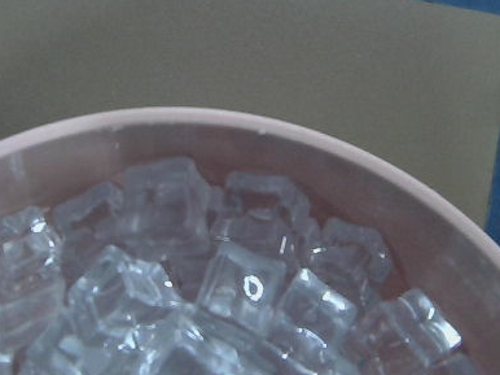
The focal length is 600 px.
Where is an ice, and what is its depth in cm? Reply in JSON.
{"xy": [241, 290], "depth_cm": 17.1}
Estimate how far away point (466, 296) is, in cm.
15.8
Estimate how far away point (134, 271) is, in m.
0.175
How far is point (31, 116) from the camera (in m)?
0.228
